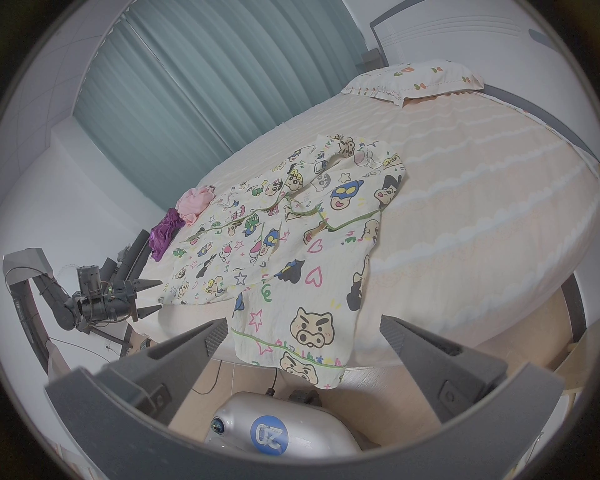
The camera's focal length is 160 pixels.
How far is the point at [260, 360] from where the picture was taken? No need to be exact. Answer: 169 millimetres
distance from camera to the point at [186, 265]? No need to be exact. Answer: 377 millimetres
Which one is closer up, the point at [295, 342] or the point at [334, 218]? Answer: The point at [295, 342]
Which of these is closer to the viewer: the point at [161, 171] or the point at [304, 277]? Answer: The point at [304, 277]
